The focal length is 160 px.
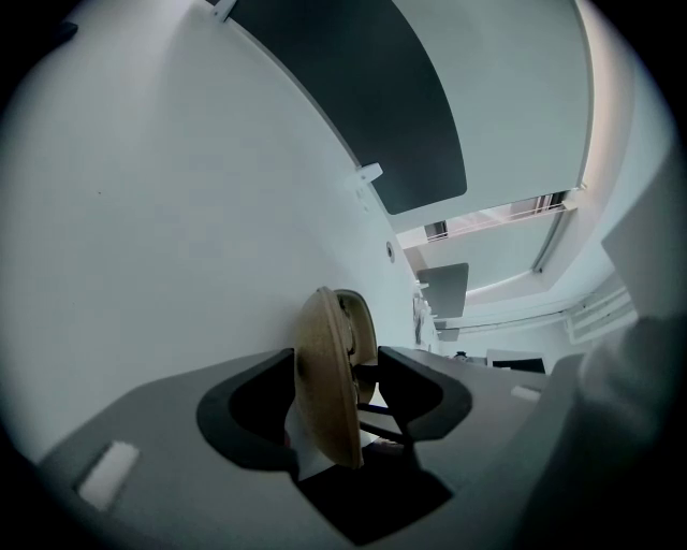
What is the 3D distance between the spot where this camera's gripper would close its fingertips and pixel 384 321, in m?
0.267

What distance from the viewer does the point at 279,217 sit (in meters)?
0.162

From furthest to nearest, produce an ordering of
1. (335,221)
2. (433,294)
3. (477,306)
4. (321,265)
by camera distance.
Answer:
1. (477,306)
2. (433,294)
3. (335,221)
4. (321,265)

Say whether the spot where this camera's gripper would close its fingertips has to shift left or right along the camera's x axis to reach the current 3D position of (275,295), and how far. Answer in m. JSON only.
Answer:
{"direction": "left", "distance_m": 0.069}

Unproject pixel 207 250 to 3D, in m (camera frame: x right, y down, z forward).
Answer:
(-0.097, -0.017, 0.099)

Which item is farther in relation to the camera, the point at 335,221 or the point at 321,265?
the point at 335,221

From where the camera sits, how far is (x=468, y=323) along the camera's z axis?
5.011 ft

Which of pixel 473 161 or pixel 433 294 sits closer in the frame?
pixel 473 161

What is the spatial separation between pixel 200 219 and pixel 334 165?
26.3 cm

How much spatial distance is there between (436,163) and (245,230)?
1.359ft

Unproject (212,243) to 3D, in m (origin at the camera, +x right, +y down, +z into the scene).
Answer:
(-0.097, -0.023, 0.103)

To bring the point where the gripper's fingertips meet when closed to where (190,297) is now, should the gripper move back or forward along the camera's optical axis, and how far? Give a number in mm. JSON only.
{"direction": "back", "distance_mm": 24}

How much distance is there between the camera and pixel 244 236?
127 millimetres

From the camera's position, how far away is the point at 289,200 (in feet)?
0.579

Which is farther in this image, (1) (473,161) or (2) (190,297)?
(1) (473,161)

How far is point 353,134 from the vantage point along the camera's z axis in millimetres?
293

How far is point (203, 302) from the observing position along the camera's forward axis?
9.3 centimetres

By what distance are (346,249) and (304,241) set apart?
9.2 cm

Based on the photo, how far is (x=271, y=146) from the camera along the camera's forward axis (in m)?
0.159

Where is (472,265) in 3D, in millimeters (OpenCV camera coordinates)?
(821, -48, 845)

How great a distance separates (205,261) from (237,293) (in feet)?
0.114

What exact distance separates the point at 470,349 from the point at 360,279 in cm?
231.3

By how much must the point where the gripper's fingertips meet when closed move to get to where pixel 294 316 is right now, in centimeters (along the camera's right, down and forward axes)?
(-5.5, -1.0, 5.0)

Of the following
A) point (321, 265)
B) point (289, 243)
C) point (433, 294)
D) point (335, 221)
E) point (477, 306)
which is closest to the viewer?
point (289, 243)

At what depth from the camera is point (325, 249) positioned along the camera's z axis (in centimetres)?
22.0

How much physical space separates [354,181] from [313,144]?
133 mm

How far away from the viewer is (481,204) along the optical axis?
1.674 feet
